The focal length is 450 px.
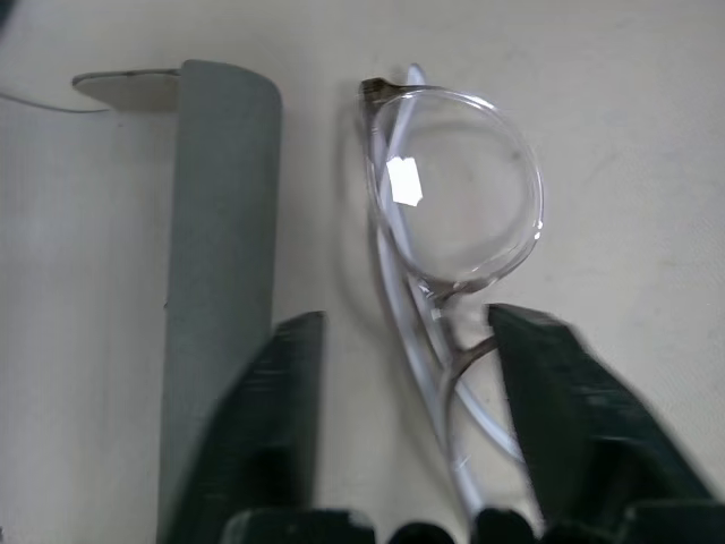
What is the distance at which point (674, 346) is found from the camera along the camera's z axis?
0.385 ft

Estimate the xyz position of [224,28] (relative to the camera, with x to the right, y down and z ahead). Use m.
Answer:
(-0.044, -0.078, 0.139)

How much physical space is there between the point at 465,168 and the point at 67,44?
0.462 ft

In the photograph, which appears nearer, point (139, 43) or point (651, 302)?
point (651, 302)

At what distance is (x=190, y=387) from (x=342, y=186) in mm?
70

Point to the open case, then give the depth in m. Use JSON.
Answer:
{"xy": [221, 260], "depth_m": 0.118}

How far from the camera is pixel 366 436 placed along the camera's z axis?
0.133 m

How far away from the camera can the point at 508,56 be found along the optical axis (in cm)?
12.5

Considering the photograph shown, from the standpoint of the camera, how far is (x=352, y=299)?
0.134 meters

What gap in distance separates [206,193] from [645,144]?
11.7 cm

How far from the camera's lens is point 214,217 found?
0.383ft

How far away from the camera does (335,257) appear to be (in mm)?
135

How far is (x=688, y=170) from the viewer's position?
11.7 cm

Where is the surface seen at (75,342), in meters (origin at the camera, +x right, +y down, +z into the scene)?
(-0.097, 0.023, 0.148)

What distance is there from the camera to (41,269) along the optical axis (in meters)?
0.148

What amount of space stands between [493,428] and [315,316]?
0.195 ft

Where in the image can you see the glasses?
(452, 228)

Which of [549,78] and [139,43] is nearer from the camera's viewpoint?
[549,78]
